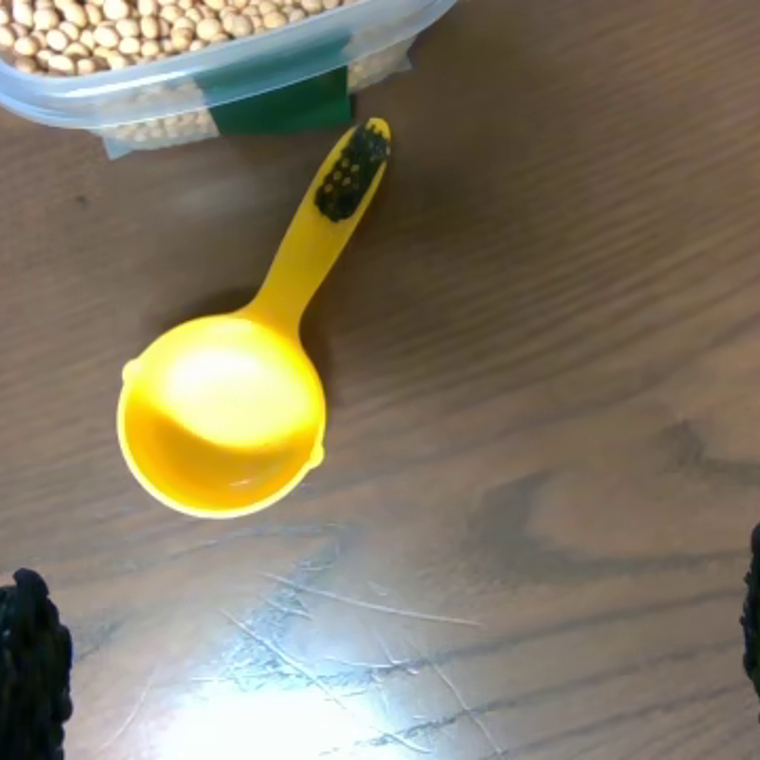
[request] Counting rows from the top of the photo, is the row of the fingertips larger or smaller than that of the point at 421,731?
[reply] smaller
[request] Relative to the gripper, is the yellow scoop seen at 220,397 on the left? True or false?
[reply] true
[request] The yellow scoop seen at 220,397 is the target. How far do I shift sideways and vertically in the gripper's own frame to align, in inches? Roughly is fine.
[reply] left 2 inches and down 1 inch
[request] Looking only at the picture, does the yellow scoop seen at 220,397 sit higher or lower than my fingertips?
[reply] higher
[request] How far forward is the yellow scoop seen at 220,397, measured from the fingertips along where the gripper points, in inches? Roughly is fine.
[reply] 5 inches
